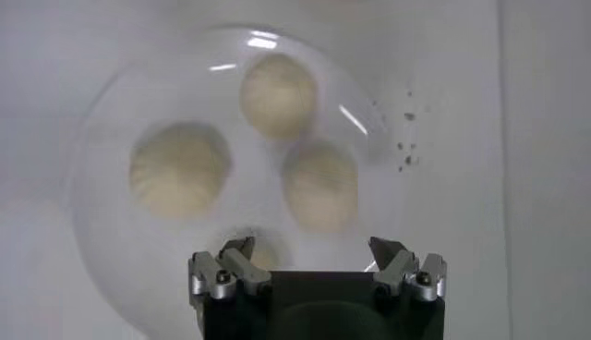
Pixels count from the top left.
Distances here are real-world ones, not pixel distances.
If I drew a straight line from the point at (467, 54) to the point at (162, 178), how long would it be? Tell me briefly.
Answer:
Just about 40.0 cm.
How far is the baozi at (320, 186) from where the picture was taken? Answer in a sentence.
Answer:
The depth is 32.5 cm.
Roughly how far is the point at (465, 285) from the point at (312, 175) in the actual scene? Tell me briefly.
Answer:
Around 23.5 cm, point to point.
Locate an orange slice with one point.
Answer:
I don't see the orange slice anywhere in the frame.
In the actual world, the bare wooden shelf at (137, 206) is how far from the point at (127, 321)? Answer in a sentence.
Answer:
I can't answer that: there isn't a bare wooden shelf in the photo.
